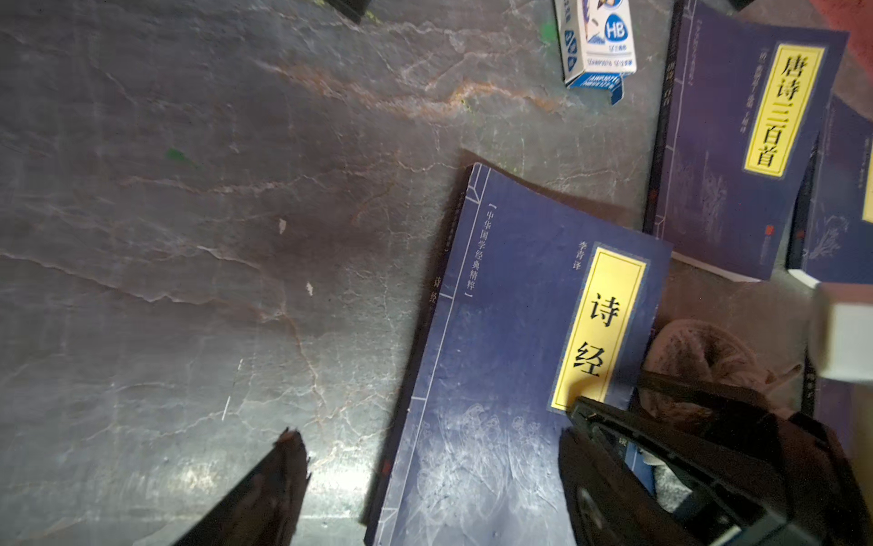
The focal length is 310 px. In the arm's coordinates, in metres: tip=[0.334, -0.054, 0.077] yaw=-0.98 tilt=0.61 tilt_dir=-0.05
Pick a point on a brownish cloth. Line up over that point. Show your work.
Brownish cloth: pixel (698, 359)
Spot straight below the gripper: (382, 378)
Gap right in the picture ≈ 0.222 m
Gap up in the picture ≈ -0.008 m (measured parallel to the ground, though from here the point appears above the landing spot)
Picture right, in the arm's axes = (cos(yaw), sin(yaw)) = (cos(-0.98), sin(-0.98)) = (0.557, -0.830)
Picture up, in the arm's axes = (-sin(yaw), cos(yaw)) = (0.830, 0.557)
Move = gap right × picture right + gap up × picture up = 0.222 × (0.557, -0.830) + (-0.008) × (0.830, 0.557) = (0.117, -0.189) m
New position = tip + move = (0.334, -0.054) + (0.117, -0.189) = (0.451, -0.243) m
Length of the move = √(0.117² + (-0.189)²) = 0.222 m
Lined up to begin with (within 0.02 m)? 0.222 ≥ 0.02, so no
